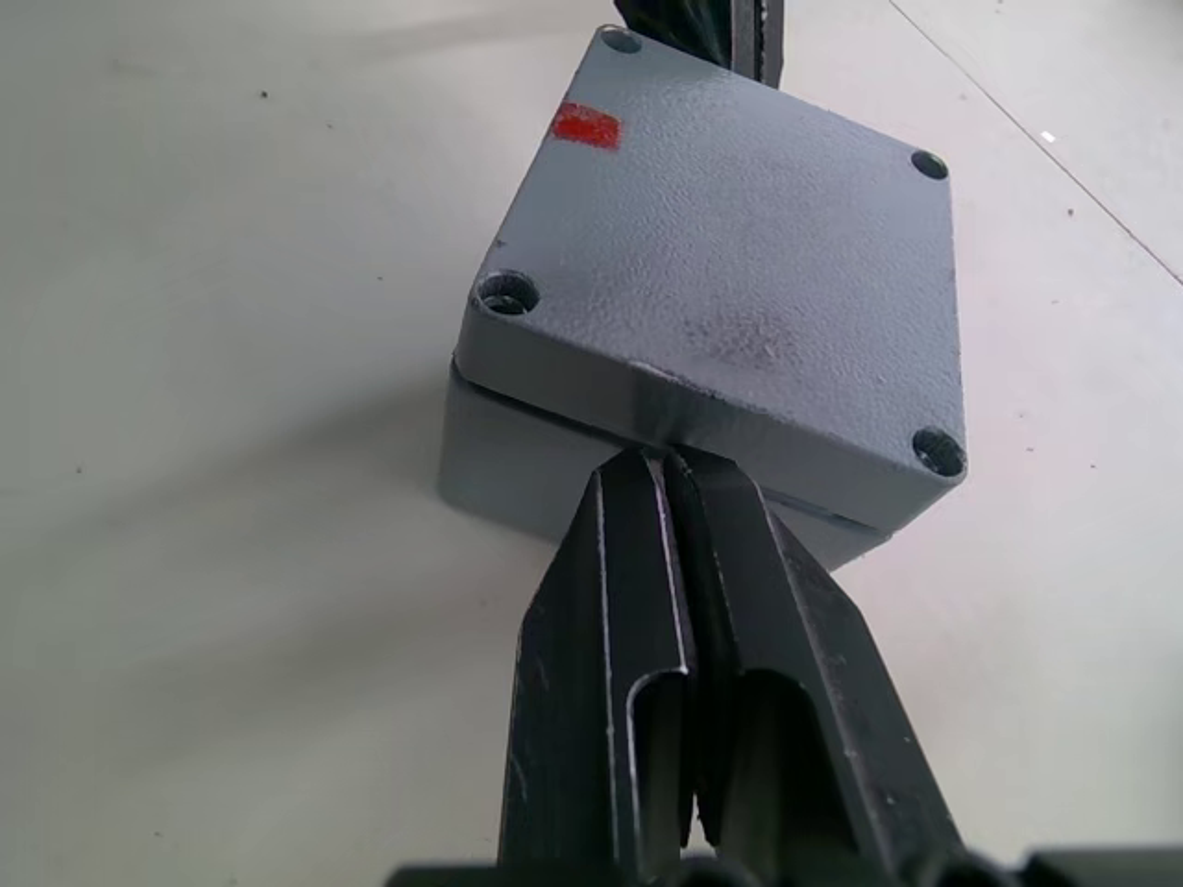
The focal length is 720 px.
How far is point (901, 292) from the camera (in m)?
0.110
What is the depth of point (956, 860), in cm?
5.3
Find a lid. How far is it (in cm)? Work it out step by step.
Pixel: (740, 278)
Endpoints: (517, 195), (959, 359)
Size in the image = √((959 − 517)² + (359 − 195)²) = 471 px
Physical size ≈ 6.8 cm
Depth = focal length × physical size / size in the image = 720 × 6.8 / 471 = 10.4 cm
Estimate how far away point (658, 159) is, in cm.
11.3
